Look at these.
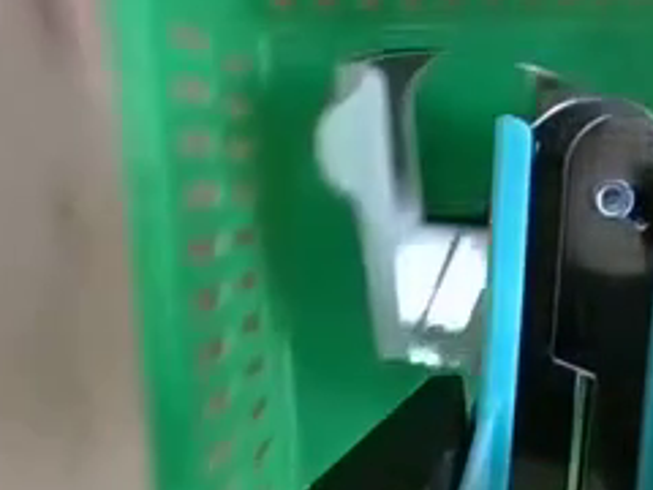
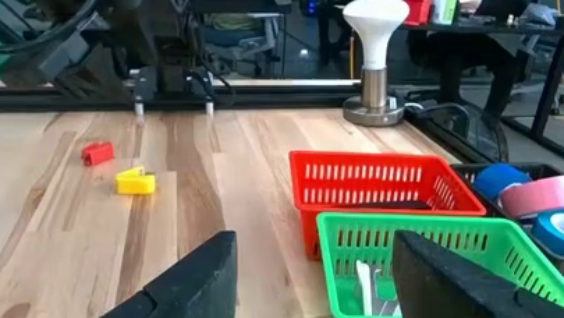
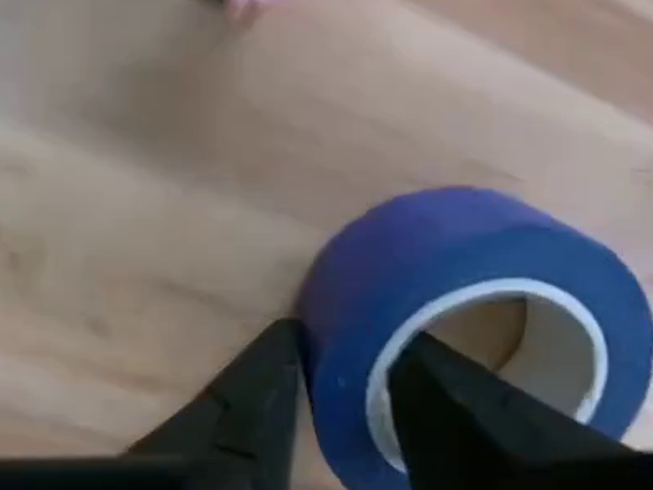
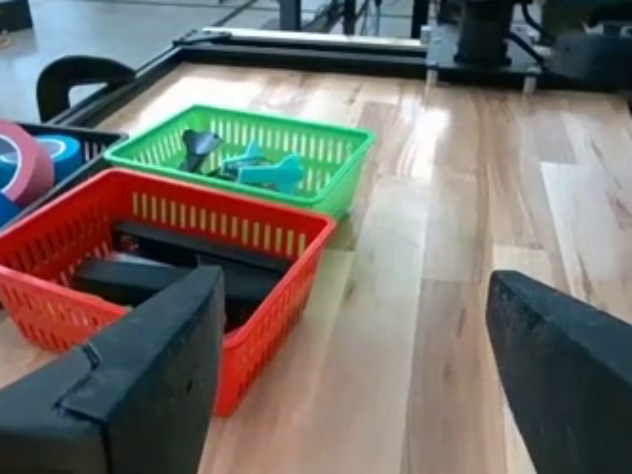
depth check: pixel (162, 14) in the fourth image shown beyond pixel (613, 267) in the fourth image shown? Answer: Yes
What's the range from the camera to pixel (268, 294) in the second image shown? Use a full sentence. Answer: From the lens, pixel (268, 294) in the second image shown is about 34.2 centimeters away.
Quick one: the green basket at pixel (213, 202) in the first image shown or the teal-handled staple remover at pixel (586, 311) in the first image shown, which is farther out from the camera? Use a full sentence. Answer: Of the two, the teal-handled staple remover at pixel (586, 311) in the first image shown and the green basket at pixel (213, 202) in the first image shown, the farther is the green basket.
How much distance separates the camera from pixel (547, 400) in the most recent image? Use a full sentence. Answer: Along the camera's viewing axis, pixel (547, 400) in the most recent image is 8.7 centimeters out.
